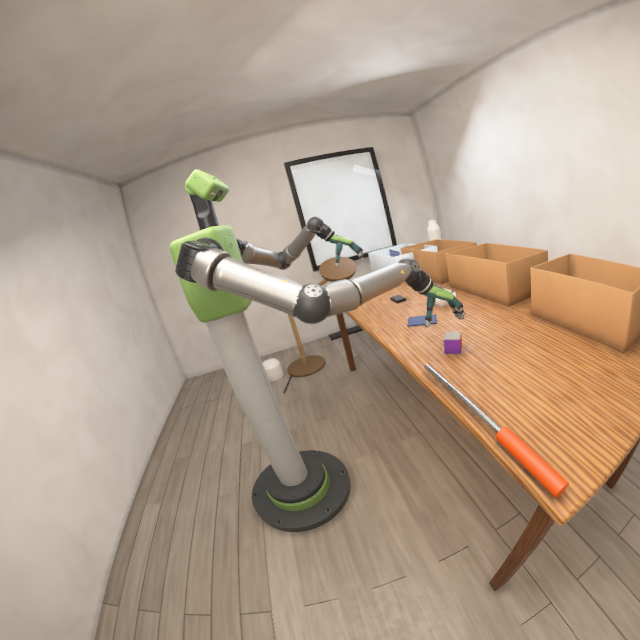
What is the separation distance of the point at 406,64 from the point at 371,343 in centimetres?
257.4

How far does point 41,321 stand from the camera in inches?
42.57

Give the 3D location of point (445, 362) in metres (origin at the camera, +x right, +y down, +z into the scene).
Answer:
(0.406, 0.137, 0.849)

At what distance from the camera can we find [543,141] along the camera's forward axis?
4.321 feet

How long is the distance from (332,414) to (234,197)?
2285mm

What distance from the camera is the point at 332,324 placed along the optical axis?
325.2 centimetres

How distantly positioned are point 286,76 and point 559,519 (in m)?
2.480

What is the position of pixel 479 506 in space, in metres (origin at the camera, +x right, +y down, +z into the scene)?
(0.713, 0.833, 0.934)

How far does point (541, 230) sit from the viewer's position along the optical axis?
1707 millimetres

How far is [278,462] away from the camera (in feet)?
3.809

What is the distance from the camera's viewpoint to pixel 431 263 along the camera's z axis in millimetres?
1630

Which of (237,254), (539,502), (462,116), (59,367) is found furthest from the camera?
(462,116)

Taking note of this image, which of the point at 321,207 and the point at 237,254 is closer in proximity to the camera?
the point at 237,254

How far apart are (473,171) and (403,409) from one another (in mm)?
2289

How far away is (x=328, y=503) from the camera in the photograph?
1170 millimetres

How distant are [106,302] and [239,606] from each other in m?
2.263

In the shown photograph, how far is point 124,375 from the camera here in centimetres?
187.2

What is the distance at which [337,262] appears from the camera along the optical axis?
1224mm

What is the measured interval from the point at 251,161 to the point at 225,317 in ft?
7.715

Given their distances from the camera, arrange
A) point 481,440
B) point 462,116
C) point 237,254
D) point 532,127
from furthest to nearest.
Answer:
1. point 462,116
2. point 532,127
3. point 237,254
4. point 481,440

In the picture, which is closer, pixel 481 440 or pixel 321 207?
pixel 481 440

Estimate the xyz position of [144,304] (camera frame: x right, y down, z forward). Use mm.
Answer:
(-1832, -162, 2570)

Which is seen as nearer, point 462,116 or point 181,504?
point 181,504
